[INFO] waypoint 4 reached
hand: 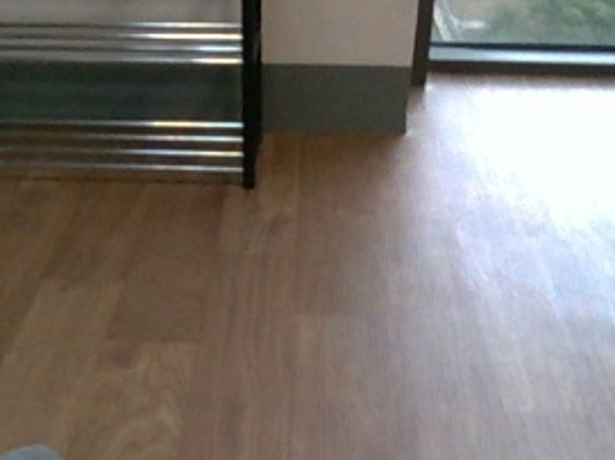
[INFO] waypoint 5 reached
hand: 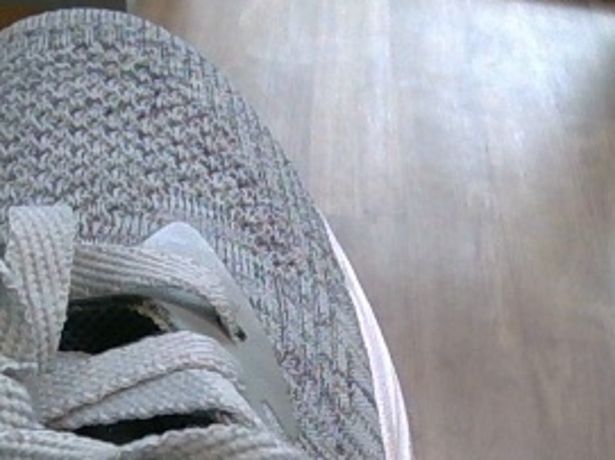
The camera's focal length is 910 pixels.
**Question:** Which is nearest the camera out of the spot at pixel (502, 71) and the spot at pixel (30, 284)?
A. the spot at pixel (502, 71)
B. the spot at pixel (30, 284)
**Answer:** B

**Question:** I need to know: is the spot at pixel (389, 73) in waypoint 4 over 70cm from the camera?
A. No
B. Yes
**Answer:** B

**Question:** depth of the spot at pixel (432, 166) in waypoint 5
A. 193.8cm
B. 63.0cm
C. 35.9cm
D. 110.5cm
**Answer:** D

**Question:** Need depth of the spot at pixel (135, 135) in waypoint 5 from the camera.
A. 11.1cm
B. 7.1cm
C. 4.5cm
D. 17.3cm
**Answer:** D

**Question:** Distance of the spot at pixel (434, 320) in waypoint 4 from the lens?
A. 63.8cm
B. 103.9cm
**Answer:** B

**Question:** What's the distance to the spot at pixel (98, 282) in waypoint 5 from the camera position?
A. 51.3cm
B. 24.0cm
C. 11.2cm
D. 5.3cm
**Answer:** C

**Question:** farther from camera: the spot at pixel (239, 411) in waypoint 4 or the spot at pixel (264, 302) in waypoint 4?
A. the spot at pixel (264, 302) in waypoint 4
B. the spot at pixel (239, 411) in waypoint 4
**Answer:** A

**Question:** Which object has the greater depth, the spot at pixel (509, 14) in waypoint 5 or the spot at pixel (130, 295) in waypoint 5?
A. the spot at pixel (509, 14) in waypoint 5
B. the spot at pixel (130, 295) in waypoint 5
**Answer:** A

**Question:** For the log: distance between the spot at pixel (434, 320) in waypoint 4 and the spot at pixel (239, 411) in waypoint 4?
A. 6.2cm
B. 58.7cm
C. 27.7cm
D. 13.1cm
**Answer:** C

